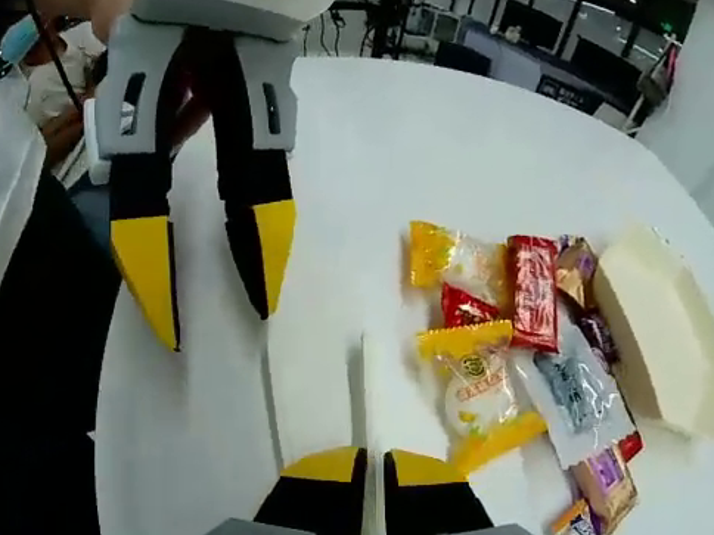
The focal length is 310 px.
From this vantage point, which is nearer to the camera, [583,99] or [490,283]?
[490,283]

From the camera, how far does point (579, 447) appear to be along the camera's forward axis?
10.1 cm

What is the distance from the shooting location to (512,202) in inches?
9.69

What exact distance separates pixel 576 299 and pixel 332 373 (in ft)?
0.535

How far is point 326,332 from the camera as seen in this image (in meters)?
0.157

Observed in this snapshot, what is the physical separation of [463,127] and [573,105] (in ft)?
7.168

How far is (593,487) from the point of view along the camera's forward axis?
9.4cm

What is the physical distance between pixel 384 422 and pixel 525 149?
0.355 metres

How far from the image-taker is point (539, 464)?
0.116m

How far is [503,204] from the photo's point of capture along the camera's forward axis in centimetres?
24.3

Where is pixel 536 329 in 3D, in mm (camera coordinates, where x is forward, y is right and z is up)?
(143, 95, -31)

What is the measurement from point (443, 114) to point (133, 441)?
433 mm

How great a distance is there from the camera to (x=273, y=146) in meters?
0.123

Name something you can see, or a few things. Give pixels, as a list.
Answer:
- tray (661, 345)

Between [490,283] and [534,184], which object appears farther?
[534,184]

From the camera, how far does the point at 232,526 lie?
4.6cm

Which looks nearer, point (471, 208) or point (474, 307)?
point (474, 307)

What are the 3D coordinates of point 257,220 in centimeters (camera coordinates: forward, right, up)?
(11.8, -3.9, 1.9)
